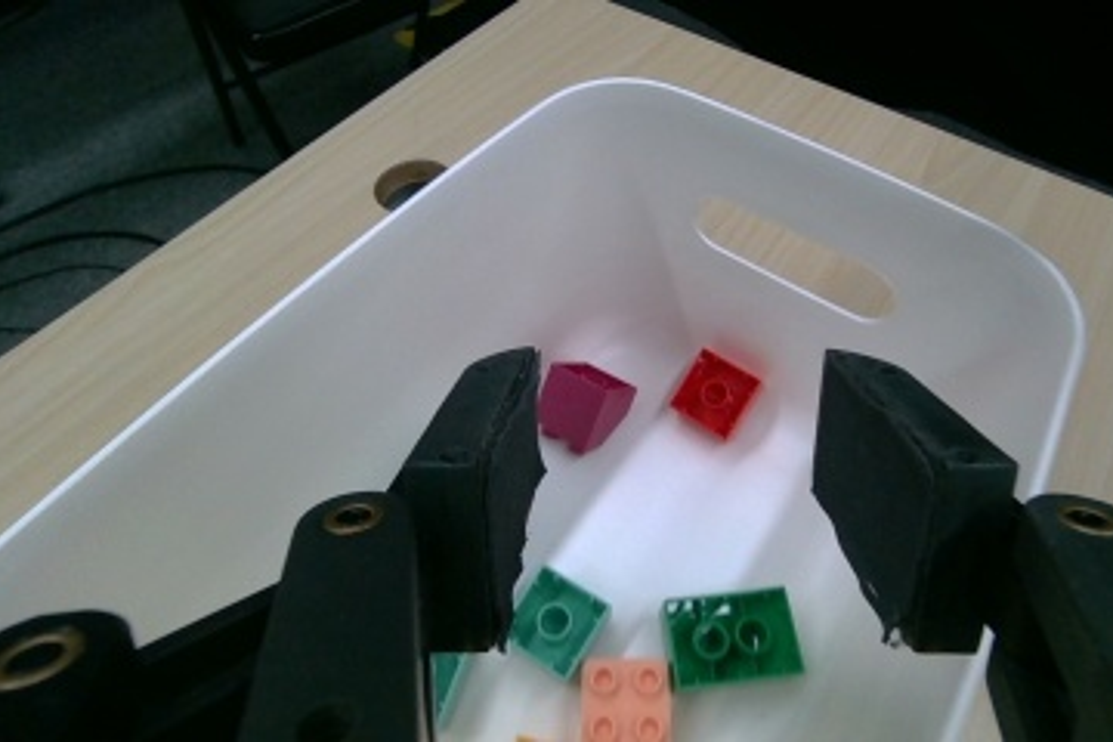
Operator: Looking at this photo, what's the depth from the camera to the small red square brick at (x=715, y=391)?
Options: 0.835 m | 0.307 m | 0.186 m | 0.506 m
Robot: 0.307 m
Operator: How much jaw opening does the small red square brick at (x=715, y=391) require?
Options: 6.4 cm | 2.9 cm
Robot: 2.9 cm
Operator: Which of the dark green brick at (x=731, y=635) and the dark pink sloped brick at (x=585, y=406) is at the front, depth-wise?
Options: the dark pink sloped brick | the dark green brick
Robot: the dark green brick
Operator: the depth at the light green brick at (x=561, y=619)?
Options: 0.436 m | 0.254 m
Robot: 0.254 m
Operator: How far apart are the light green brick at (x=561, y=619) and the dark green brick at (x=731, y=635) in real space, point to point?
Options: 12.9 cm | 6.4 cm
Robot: 6.4 cm
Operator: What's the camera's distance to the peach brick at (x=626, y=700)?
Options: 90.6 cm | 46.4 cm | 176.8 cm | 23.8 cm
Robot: 23.8 cm
